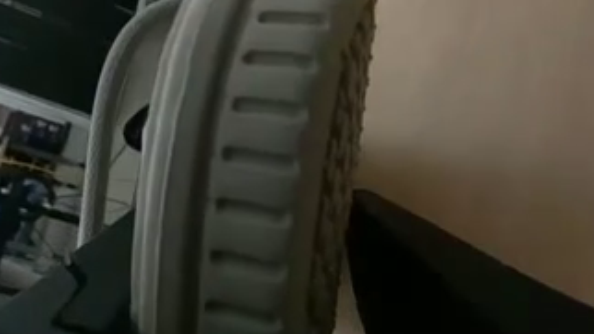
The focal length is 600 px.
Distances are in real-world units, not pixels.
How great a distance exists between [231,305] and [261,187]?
0.042 ft

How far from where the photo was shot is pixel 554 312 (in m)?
0.069

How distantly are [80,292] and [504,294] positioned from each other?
0.048 m

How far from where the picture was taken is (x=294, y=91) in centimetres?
6.6

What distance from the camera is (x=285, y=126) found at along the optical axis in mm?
65

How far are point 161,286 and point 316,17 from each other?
36 mm

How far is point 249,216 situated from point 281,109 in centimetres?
1.2

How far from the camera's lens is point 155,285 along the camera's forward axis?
0.064m

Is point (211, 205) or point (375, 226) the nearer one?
point (211, 205)

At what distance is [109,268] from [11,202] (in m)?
3.438

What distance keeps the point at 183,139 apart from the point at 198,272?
1.4 centimetres

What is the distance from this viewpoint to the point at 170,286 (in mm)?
64

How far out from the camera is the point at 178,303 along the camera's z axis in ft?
0.210

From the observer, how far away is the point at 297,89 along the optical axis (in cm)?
6.6

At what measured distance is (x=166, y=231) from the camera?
0.064 metres

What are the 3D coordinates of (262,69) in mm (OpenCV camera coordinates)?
(-4, -11, 66)

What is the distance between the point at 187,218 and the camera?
0.210 ft

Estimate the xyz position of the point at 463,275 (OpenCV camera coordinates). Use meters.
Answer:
(0.019, 0.013, 0.076)

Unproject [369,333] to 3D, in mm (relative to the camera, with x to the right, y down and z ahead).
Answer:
(11, 26, 98)
